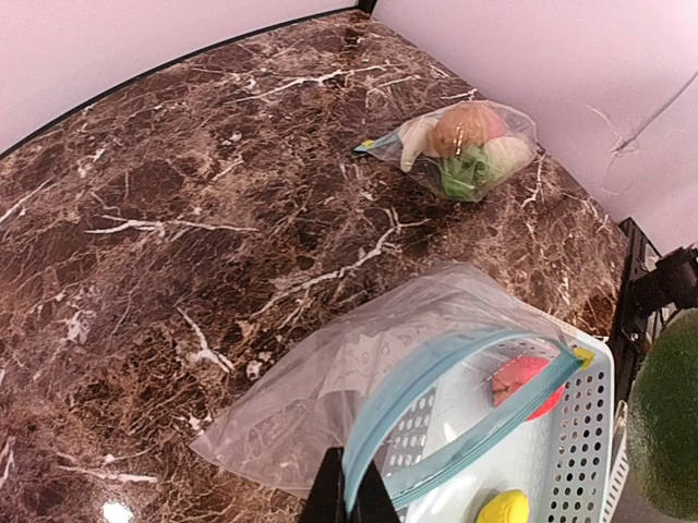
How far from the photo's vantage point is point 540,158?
57.1 centimetres

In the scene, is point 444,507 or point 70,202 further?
point 70,202

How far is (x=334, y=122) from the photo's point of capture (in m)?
0.452

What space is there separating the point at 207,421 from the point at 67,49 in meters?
0.430

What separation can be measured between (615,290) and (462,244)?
0.309 meters

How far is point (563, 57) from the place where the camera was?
1.702ft

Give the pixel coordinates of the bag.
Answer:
(316,381)

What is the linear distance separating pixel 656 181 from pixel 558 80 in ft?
0.910

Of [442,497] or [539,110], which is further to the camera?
[539,110]

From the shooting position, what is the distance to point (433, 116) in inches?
15.69

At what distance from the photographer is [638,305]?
0.465 meters

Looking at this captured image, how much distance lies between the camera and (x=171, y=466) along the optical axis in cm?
23.8

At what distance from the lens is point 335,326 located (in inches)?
12.71

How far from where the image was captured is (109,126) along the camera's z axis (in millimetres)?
356

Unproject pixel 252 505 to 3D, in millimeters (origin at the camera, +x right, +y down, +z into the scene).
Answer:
(-67, 187, 243)

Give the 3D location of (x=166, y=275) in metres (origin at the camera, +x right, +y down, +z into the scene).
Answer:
(-0.153, 0.011, 0.306)

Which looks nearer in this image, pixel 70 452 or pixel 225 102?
pixel 70 452

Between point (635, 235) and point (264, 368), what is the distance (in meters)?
0.721
